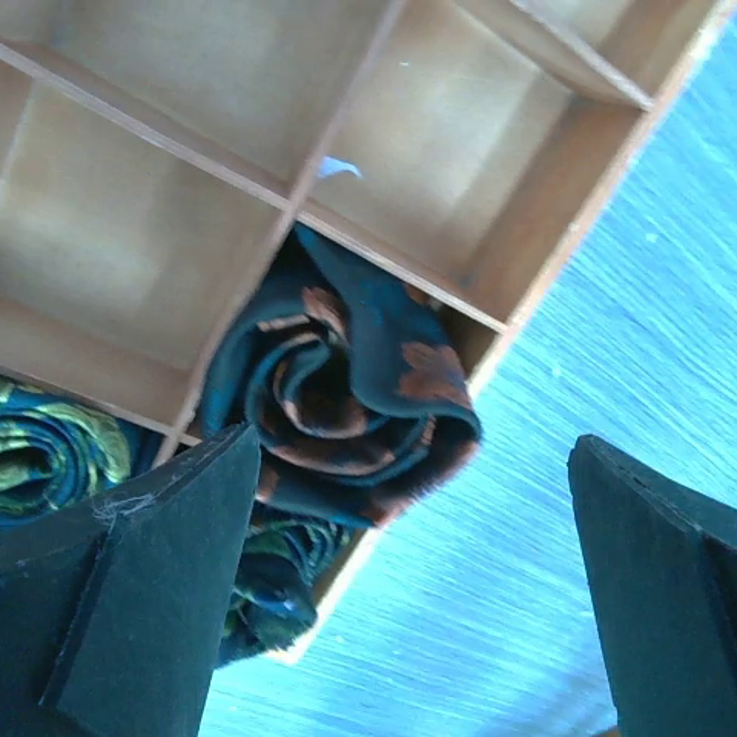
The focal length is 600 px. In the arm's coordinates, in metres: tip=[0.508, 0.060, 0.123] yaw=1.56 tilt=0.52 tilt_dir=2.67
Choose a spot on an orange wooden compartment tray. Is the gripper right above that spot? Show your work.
Orange wooden compartment tray: at (568, 214)
Where the gripper would land: (385, 381)
Gap right in the image ≈ 0.070 m
Gap up in the image ≈ 0.042 m
Image right, in the arm's axes = (cos(yaw), sin(yaw)) = (cos(1.56), sin(1.56)) = (0.011, 1.000)
Image up, in the arm's axes = (-sin(yaw), cos(yaw)) = (-1.000, 0.011)
Move = gap right × image right + gap up × image up = 0.070 × (0.011, 1.000) + 0.042 × (-1.000, 0.011) = (-0.041, 0.070) m
Target = tip + move = (0.508, 0.060) + (-0.041, 0.070) = (0.467, 0.130) m
Distance to move = √((-0.041)² + 0.070²) = 0.081 m
Lined up (within 0.02 m)? 0.081 ≥ 0.02, so no
